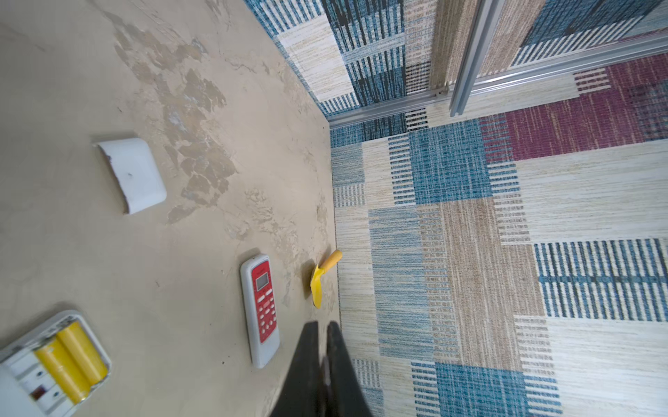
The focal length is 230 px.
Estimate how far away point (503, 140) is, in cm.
63.3
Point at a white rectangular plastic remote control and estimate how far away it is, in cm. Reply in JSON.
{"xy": [256, 272], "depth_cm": 31.2}
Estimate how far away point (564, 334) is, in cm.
53.4
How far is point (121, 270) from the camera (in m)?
0.18
